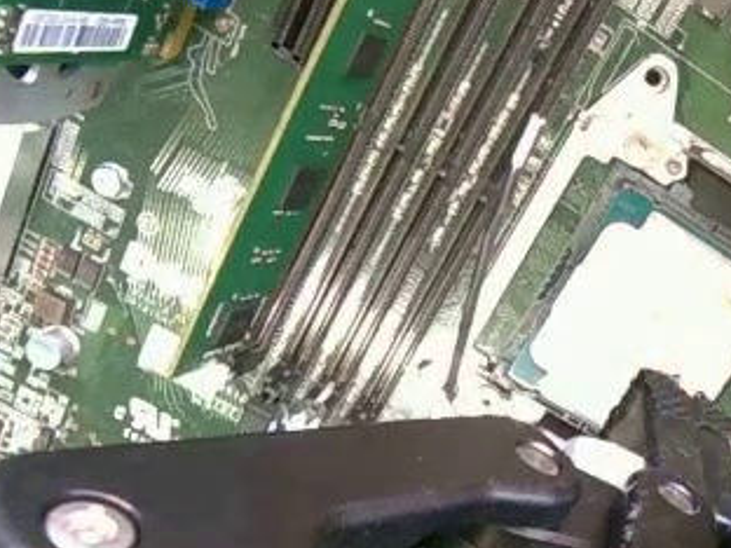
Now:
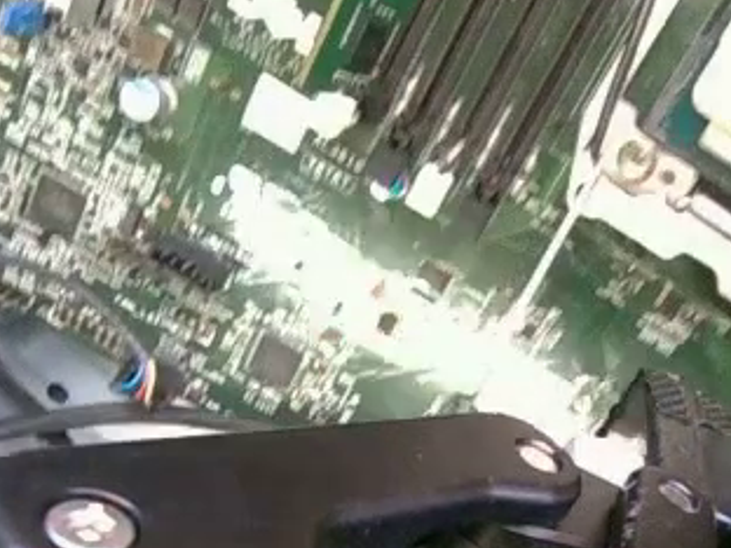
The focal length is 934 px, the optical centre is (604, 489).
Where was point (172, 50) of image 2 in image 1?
[72, 305]
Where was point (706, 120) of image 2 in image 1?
[543, 371]
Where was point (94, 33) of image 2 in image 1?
[3, 291]
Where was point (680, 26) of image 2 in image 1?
[520, 290]
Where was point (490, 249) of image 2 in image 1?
hidden
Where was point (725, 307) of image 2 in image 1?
hidden
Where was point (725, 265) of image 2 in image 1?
hidden
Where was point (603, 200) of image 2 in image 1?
hidden
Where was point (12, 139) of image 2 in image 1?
out of view
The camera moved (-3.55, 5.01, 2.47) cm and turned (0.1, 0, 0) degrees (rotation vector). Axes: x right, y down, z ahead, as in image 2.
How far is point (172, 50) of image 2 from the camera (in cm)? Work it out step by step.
Same point in image 1: (72, 305)
Lens distortion: too large to triangulate
Depth: about 19.6 cm
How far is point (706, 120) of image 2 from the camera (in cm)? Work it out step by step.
Same point in image 1: (543, 371)
Lens distortion: small
Corrected for the turn = (543, 371) rotated by (-0.1, 0, 0) degrees = (543, 373)
Parallax in y = 373 - 120 = 253 px
Pixels from centre = 373 - 489 = -116 px
Depth = (focal length * move down - pixels from centre * move ahead) / parallax = (934 * 5.01 - (-116) * 2.47) / 253 = (4679.34 - (-286.52)) / 253 = 4965.86 / 253 = 19.6 cm
